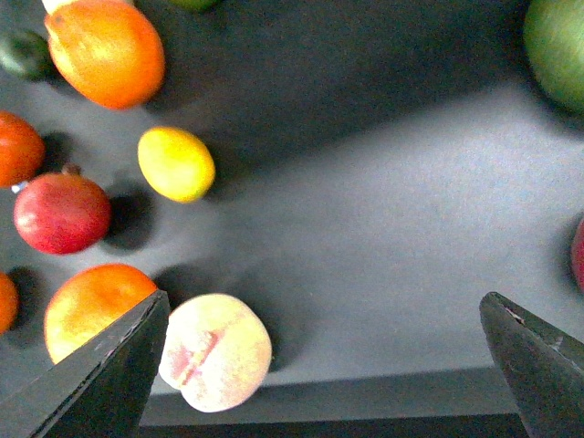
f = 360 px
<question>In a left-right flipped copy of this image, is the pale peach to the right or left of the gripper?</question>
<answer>right</answer>
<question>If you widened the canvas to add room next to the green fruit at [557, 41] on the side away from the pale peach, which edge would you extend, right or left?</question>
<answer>right</answer>
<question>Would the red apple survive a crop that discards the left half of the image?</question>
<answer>no</answer>
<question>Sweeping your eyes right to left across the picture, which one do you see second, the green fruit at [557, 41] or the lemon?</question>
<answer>the lemon</answer>
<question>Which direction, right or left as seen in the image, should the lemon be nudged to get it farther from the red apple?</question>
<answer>right</answer>
